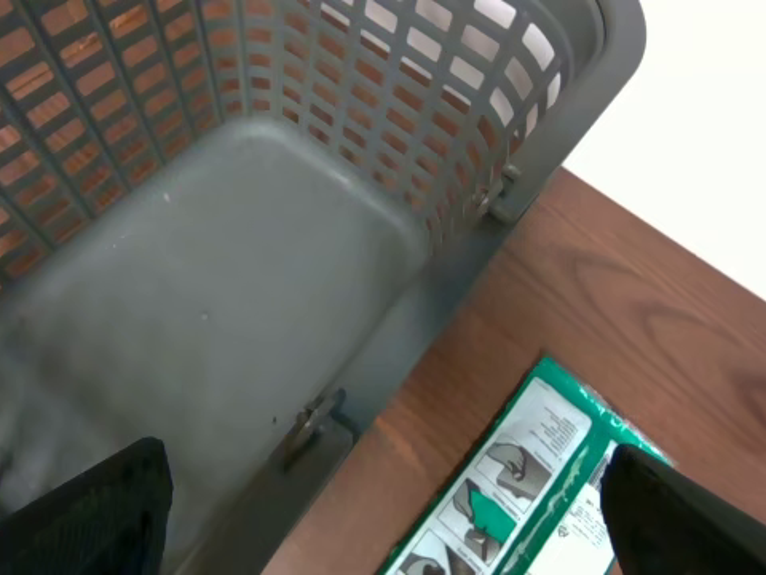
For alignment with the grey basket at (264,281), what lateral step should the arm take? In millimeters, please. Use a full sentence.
The left/right gap between the gripper fingers and the grey basket at (264,281) measures 107mm to the left.
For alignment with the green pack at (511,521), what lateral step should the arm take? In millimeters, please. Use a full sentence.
The left/right gap between the gripper fingers and the green pack at (511,521) measures 92mm to the right.
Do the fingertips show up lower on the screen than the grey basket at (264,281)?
Yes.
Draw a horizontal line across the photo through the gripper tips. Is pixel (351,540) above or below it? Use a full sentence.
In the photo, pixel (351,540) is below the gripper tips.
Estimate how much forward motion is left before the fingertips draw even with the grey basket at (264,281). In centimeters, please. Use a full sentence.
Looking down the gripper's axis, the fingertips are behind the grey basket at (264,281) by 32.6cm.
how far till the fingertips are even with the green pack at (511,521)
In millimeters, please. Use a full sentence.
The forward offset of the green pack at (511,521) from the gripper's fingertips along the gripper's axis is 204mm.
